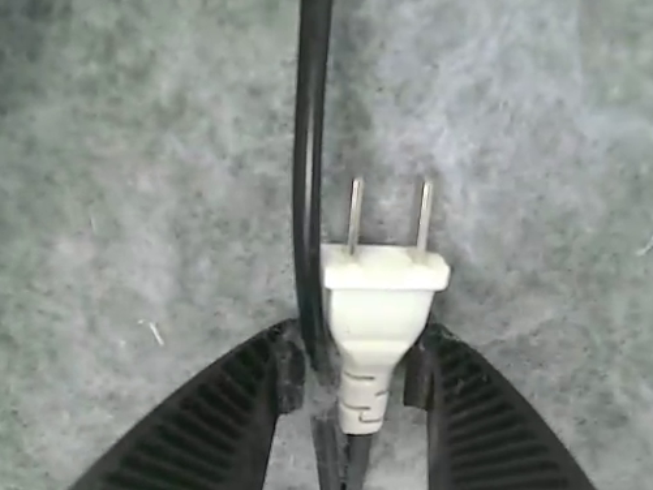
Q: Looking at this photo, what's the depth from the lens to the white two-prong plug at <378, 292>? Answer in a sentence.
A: Along the camera's viewing axis, the white two-prong plug at <378, 292> is 10.2 cm out.
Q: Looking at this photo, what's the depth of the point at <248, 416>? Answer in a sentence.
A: Along the camera's viewing axis, the point at <248, 416> is 9.8 cm out.
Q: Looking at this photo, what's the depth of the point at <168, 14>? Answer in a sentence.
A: Along the camera's viewing axis, the point at <168, 14> is 9.8 cm out.
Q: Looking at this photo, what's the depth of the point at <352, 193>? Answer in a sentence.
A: Along the camera's viewing axis, the point at <352, 193> is 10.8 cm out.
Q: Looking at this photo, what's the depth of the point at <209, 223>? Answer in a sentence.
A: Along the camera's viewing axis, the point at <209, 223> is 11.0 cm out.
